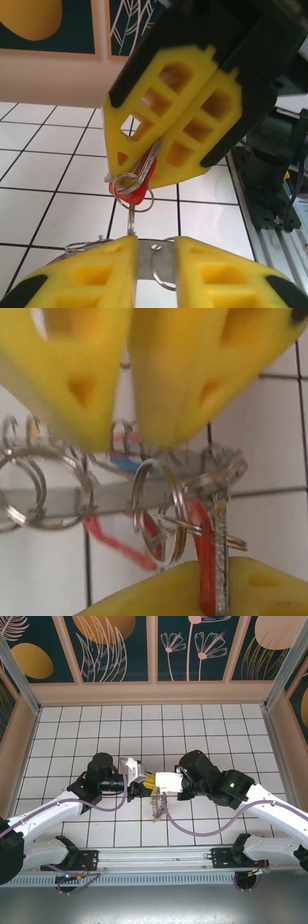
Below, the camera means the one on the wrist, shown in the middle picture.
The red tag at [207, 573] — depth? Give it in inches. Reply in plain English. Looking through the camera, the red tag at [207, 573] is about 3.2 inches away.
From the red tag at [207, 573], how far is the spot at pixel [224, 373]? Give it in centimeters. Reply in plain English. The red tag at [207, 573] and the spot at pixel [224, 373] sit about 3.7 centimeters from each other.
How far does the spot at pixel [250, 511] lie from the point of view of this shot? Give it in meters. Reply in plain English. Seen from the camera, the spot at pixel [250, 511] lies at a depth of 0.374 meters.
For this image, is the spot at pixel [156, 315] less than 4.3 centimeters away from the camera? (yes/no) No.
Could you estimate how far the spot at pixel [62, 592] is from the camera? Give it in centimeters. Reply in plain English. The spot at pixel [62, 592] has a depth from the camera of 31.0 centimeters.
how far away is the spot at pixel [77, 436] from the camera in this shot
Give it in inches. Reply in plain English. The distance from the camera to the spot at pixel [77, 436] is 3.1 inches.
